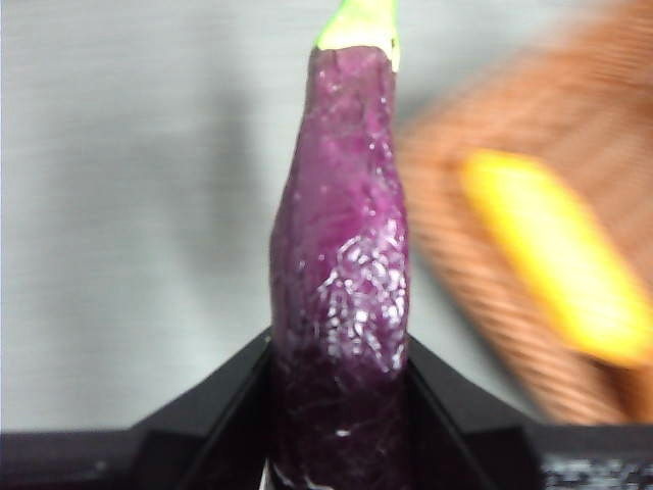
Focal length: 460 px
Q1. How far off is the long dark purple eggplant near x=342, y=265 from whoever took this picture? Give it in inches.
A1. 3.2 inches

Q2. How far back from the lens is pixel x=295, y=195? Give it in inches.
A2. 3.5 inches

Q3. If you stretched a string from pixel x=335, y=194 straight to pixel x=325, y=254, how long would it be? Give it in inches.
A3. 0.5 inches

